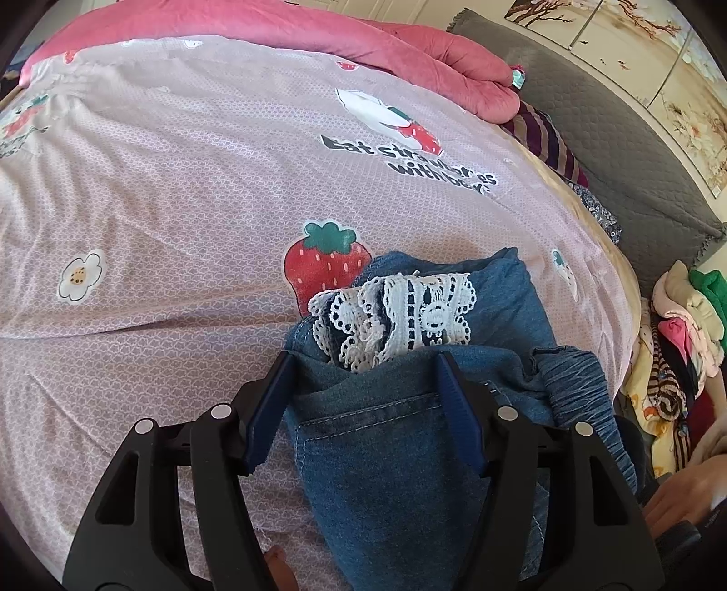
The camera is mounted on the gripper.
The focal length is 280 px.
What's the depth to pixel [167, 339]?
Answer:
10.0 centimetres.
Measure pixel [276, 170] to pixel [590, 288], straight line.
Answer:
42.1 centimetres.
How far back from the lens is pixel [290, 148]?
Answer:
20.5 centimetres.
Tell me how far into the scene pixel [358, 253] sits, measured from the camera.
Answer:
17.6 centimetres.
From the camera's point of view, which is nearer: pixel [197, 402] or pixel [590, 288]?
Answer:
Pixel [197, 402].
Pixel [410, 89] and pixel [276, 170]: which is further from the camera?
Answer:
Pixel [410, 89].
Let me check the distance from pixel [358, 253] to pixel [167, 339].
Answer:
12.1 centimetres.
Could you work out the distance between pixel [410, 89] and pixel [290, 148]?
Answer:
40.5 centimetres.
